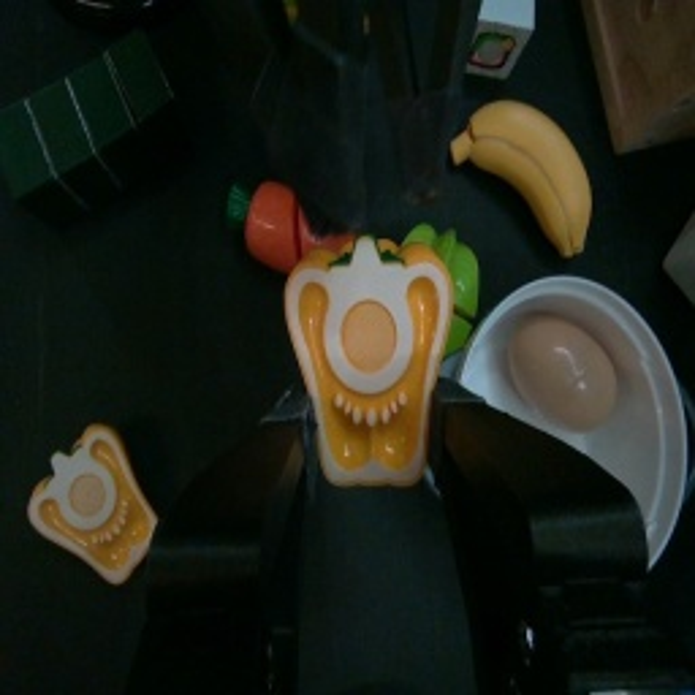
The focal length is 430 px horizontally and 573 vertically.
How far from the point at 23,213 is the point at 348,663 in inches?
10.12

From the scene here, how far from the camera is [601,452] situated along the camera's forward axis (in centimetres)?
23.6

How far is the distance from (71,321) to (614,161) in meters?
0.341

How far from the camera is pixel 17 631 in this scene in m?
0.208

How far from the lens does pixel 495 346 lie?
0.239 meters

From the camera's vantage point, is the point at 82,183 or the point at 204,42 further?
the point at 204,42

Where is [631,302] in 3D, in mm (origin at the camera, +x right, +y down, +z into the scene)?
(177, -20, 266)

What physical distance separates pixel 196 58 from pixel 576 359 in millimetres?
259

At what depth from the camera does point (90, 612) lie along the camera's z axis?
0.213 metres

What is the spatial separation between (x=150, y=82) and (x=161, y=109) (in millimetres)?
12

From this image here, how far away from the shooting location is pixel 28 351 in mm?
227

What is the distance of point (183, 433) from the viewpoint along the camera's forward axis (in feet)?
0.752

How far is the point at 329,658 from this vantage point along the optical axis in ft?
0.724

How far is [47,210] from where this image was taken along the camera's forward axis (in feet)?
0.726

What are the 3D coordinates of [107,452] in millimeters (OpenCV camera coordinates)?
(-117, 39, 204)

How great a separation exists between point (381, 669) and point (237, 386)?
13.6 cm

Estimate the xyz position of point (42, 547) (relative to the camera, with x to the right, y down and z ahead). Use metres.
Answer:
(-0.157, 0.077, 0.215)

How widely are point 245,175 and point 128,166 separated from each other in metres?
0.063

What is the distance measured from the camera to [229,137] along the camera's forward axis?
255mm

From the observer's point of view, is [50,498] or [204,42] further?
[204,42]
